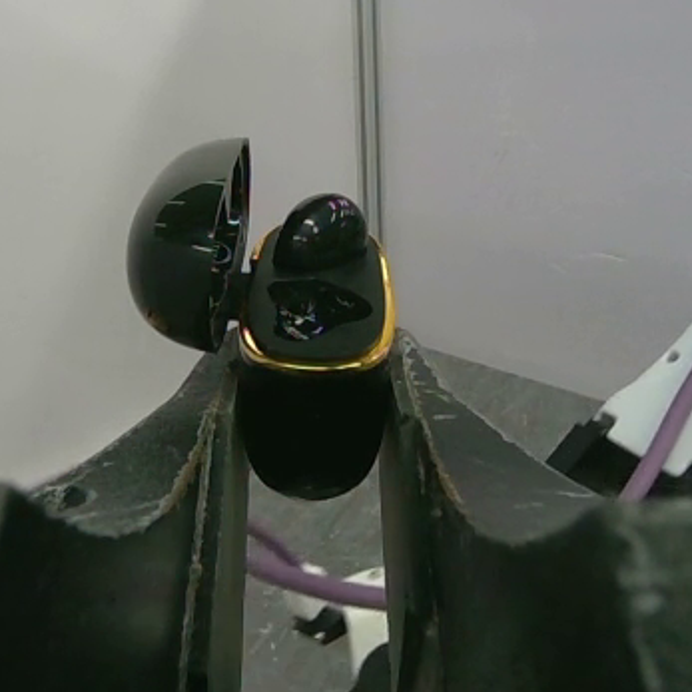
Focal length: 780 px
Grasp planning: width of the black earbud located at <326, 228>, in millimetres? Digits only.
15
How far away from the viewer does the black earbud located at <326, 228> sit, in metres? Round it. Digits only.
0.13
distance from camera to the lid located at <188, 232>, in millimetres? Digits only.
109
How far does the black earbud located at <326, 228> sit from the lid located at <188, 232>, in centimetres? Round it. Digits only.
3
